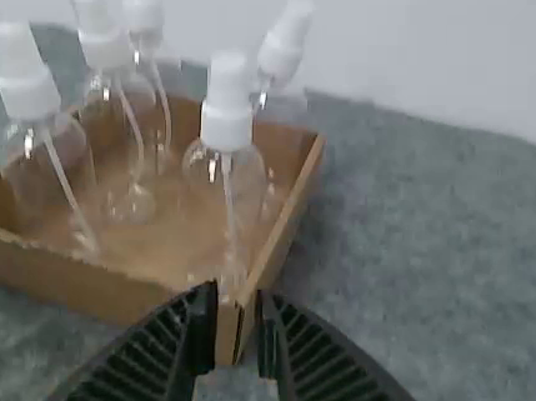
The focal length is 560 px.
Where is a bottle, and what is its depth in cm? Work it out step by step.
Location: (49, 171)
Opposite edges: (4, 143), (84, 132)
Apparent size = sqrt((84 - 4)**2 + (143 - 132)**2) = 81 px
Actual size ~ 3.8 cm
Depth = focal length * actual size / apparent size = 560 * 3.8 / 81 = 26.3 cm
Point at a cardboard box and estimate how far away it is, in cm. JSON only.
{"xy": [119, 287], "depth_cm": 26.6}
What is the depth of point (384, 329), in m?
0.311
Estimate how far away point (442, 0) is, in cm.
44.3
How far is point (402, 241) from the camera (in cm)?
37.0
